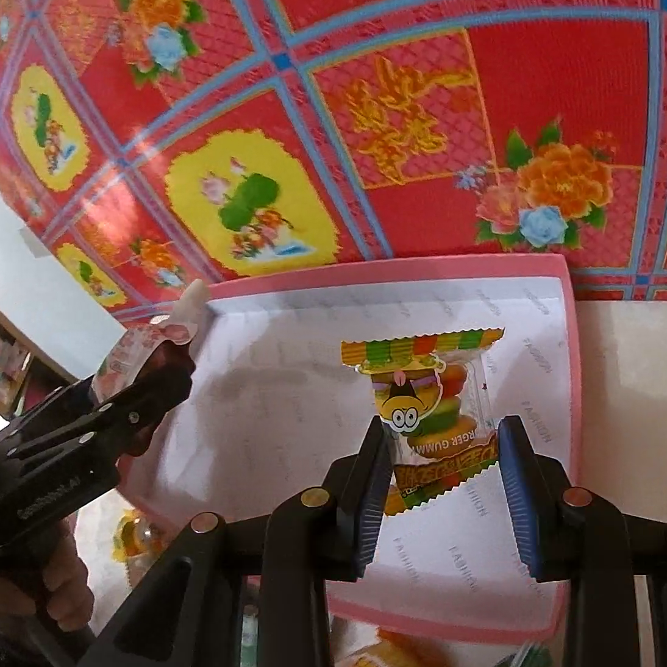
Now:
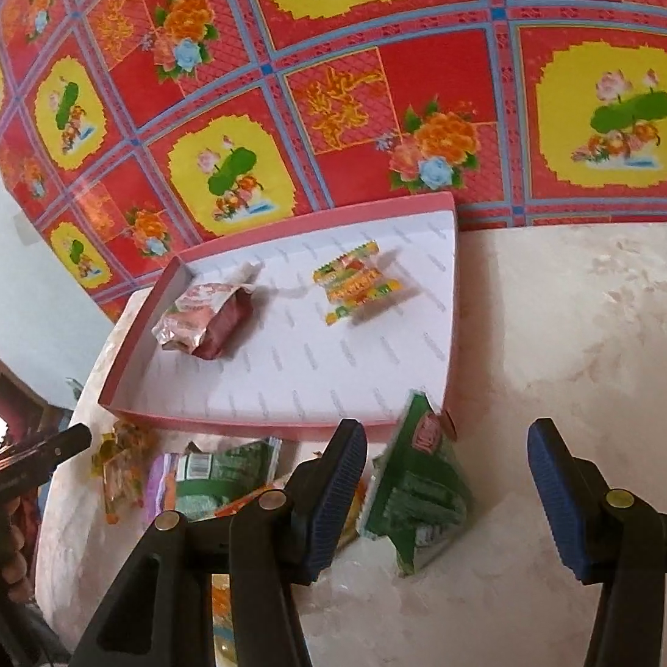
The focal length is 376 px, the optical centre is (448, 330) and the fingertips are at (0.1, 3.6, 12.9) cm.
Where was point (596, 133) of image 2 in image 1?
out of view
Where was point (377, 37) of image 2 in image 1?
[466, 13]
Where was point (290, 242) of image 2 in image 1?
[333, 293]
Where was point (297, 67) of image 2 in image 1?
[330, 59]
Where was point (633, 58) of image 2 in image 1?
out of view
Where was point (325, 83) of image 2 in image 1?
[376, 83]
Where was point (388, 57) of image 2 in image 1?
[483, 48]
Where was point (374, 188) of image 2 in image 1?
[452, 238]
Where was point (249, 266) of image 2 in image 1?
[281, 314]
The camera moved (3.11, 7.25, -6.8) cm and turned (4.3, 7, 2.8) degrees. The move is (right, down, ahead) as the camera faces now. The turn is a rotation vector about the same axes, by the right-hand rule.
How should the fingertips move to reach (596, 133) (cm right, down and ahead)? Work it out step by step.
Match in image 1: out of view, so can't triangulate
Depth by eye: about 21.1 cm
Right of the camera: about 9.8 cm
Down from the camera: about -13.1 cm
Offset = (right, down, depth) - fingertips = (9.8, -13.1, 21.1) - (0.1, 3.6, 12.9) = (9.7, -16.7, 8.2) cm
Between the fingers? no
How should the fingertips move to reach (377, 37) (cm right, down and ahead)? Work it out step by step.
Match in image 1: (466, 13)
Lens distortion: too large to triangulate
Depth by eye: about 17.0 cm
Right of the camera: about -4.2 cm
Down from the camera: about -17.4 cm
Offset = (right, down, depth) - fingertips = (-4.2, -17.4, 17.0) - (0.1, 3.6, 12.9) = (-4.3, -21.0, 4.1) cm
Between the fingers? no
